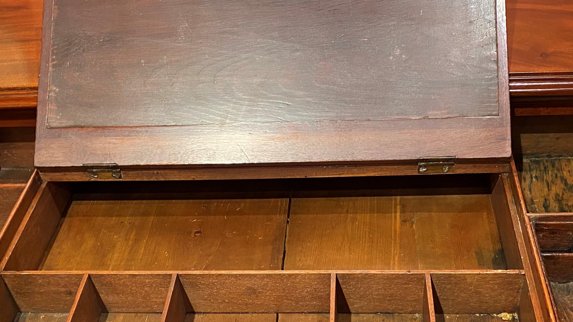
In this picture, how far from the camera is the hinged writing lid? 84.0 cm.
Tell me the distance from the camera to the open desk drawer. 88.5 cm.
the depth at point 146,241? 94.0 cm.
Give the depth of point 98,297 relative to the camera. 88.5 cm.
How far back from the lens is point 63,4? 87.4 cm.
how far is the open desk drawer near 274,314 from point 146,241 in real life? 17.0 cm.
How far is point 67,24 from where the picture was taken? 87.0 cm.
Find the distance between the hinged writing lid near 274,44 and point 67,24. 21.7 cm.
